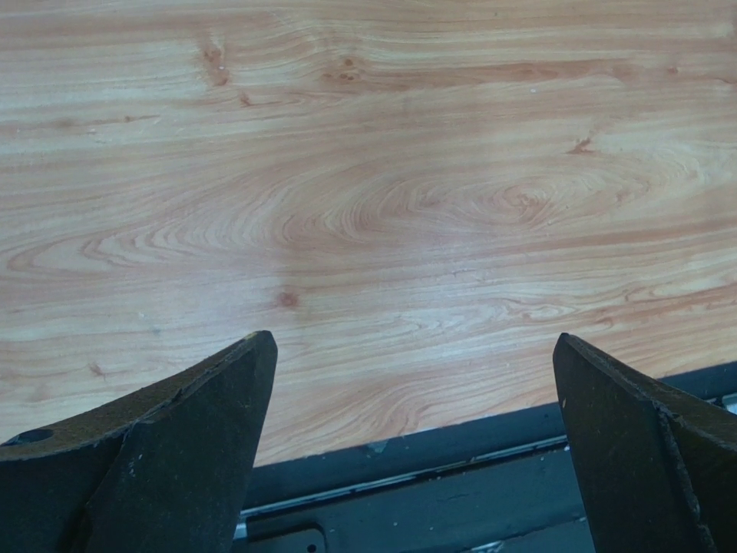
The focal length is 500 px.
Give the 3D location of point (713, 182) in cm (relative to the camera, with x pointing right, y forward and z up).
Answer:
(30.2, 40.7, 8.3)

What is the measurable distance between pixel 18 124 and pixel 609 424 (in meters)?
0.383

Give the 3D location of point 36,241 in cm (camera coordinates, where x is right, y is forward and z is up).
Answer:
(-21.3, 34.1, 2.2)

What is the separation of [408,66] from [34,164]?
25.9cm

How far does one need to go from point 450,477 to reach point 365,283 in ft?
0.542

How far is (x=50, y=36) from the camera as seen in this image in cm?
33.9

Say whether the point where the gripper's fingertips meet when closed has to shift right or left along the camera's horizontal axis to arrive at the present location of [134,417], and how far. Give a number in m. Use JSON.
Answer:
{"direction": "left", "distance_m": 0.053}

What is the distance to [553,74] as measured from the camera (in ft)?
1.263

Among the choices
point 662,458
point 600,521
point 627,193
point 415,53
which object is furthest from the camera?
point 627,193

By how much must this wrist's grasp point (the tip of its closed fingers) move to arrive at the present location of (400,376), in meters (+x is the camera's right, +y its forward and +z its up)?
(0.010, 0.227, -0.055)

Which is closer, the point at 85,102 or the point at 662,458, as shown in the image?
the point at 662,458

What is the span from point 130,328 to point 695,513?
0.349 m

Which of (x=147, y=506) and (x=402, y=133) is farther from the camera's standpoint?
(x=402, y=133)

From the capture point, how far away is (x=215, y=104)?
1.159 ft

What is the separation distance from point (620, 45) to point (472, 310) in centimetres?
25.2

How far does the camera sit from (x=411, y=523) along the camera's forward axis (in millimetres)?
377

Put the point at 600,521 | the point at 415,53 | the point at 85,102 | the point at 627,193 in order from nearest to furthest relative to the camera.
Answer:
the point at 600,521 → the point at 85,102 → the point at 415,53 → the point at 627,193

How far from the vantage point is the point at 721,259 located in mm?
410

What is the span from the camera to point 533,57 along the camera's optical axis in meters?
0.382

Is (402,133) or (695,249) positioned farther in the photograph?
(695,249)

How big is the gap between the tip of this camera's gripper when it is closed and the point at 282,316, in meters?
0.227

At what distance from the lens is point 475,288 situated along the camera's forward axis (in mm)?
381

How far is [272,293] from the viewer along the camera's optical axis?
0.362 meters

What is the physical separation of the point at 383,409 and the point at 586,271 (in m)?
0.197

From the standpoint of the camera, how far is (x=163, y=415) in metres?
0.088

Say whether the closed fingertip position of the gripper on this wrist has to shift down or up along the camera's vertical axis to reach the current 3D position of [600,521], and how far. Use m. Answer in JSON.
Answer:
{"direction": "down", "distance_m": 0.035}

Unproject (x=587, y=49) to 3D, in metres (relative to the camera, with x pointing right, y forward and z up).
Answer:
(0.178, 0.388, 0.184)
